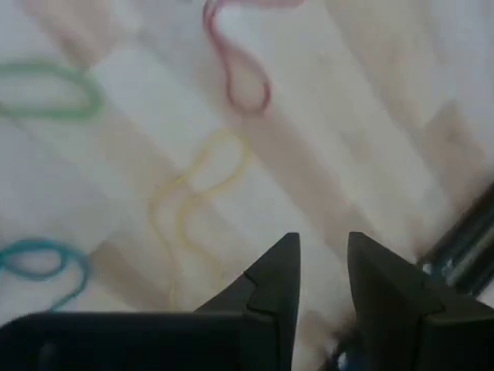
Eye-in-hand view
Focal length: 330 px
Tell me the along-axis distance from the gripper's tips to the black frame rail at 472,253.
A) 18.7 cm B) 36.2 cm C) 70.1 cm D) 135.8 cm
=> A
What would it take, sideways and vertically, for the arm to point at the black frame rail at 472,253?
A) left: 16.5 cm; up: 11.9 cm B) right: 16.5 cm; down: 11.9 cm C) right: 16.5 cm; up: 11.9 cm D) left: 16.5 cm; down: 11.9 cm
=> B
